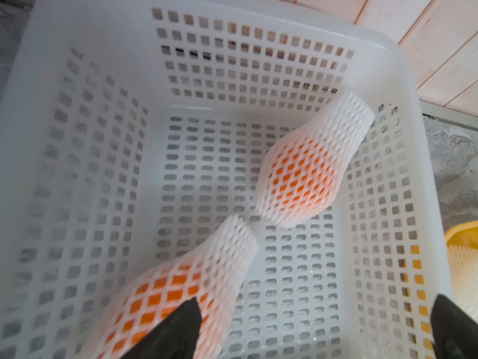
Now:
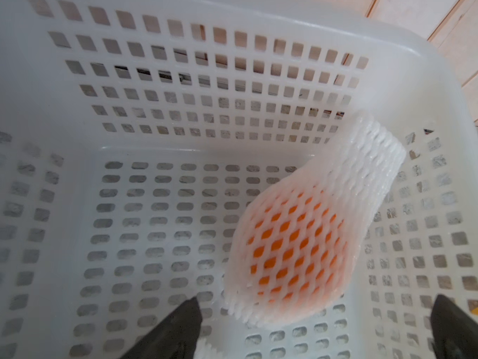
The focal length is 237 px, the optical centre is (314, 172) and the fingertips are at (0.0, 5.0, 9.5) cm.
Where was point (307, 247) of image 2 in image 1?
[309, 169]
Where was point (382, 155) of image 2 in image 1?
[358, 115]
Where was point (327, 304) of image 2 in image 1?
[319, 207]
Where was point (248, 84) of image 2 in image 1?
[272, 66]
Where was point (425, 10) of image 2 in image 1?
[401, 14]
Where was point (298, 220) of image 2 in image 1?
[304, 153]
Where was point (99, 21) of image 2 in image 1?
[187, 22]
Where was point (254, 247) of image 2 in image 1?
[276, 168]
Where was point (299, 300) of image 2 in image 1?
[303, 200]
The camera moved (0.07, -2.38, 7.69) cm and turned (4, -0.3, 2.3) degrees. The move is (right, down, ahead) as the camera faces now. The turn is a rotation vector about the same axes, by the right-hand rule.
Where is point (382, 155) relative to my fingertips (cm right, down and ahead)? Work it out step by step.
Same point in image 1: (358, 115)
Lens distortion: small
Without the rotation = (358, 115) rotated by (-4, 0.3, -2.3) degrees = (357, 130)
Parallax in x = 357 - 382 = -25 px
Pixels from centre = 357 - 314 = 43 px
Depth = (focal length * move right - pixels from centre * move ahead) / parallax = (237 * 0.07 - 43 * 7.69) / (-25) = (16.59 - 330.67) / (-25) = -314.08 / (-25) = 12.6 cm
Right of the camera = (x - centre x) * depth / focal length = (382 - 314) * 12.6 / 237 = 3.6 cm
Down from the camera = (y - centre y) * depth / focal length = (155 - 172) * 12.6 / 237 = -0.9 cm
From the fingertips = (right, down, depth) - fingertips = (3.6, -0.9, 12.6) - (0.0, 5.0, 9.5) = (3.6, -5.9, 3.1) cm
Would the fingertips close on that exact spot? no
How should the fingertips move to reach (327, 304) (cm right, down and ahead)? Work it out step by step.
Same point in image 1: (319, 207)
Lens distortion: small
Without the rotation = (319, 207) rotated by (-4, 0.3, -2.3) degrees = (322, 224)
Parallax in y = 224 - 304 = -80 px
Pixels from centre = 224 - 172 = 52 px
Depth = (focal length * move down - pixels from centre * move ahead) / parallax = (237 * (-2.38) - 52 * 7.69) / (-80) = (-564.06 - 399.88) / (-80) = -963.94 / (-80) = 12.0 cm
Right of the camera ~ 0.6 cm
Down from the camera ~ 6.2 cm
From the fingertips = (right, down, depth) - fingertips = (0.6, 6.2, 12.0) - (0.0, 5.0, 9.5) = (0.6, 1.2, 2.5) cm
Would the fingertips close on that exact spot? no
